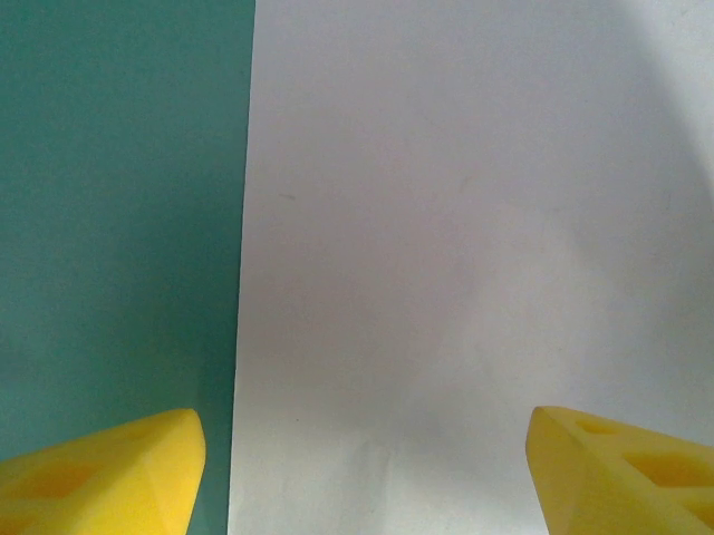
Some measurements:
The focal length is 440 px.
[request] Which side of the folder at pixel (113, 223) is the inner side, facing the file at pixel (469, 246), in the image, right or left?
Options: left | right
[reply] right
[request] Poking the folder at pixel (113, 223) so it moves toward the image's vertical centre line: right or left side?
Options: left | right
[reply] left
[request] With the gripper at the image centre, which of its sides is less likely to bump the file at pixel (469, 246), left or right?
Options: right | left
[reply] left
